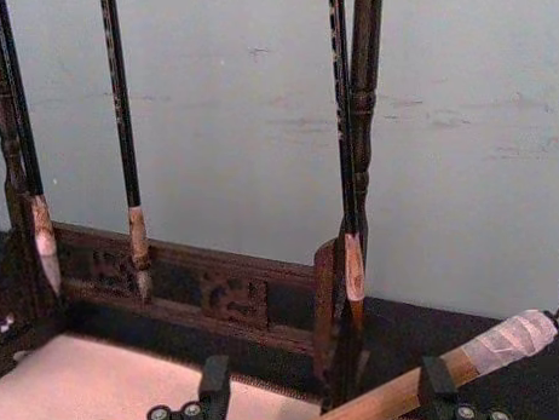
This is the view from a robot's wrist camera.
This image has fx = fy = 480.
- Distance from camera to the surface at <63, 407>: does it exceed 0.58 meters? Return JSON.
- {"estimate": false}
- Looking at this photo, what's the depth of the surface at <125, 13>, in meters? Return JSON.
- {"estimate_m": 0.457}
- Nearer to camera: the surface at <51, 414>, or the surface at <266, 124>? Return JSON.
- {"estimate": "surface at <51, 414>"}
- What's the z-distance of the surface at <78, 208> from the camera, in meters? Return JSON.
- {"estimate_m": 0.574}
